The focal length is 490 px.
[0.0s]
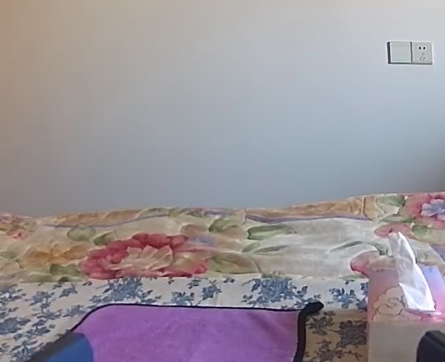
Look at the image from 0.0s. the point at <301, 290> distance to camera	0.7 m
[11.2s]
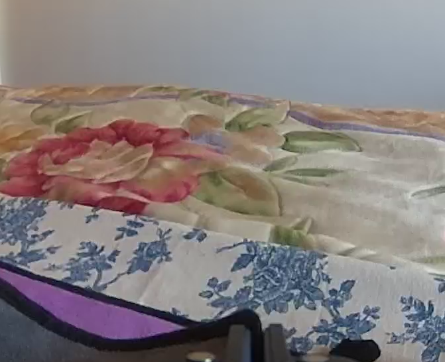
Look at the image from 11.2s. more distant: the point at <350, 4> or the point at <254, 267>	The point at <350, 4>
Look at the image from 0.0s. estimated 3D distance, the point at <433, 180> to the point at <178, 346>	1.5 m
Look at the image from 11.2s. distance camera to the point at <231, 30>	1.5 m
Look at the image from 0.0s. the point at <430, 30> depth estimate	1.6 m
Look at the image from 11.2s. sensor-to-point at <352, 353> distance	0.2 m
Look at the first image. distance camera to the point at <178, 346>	0.5 m
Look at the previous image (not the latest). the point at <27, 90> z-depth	1.9 m
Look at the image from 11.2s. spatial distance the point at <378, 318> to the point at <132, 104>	0.6 m
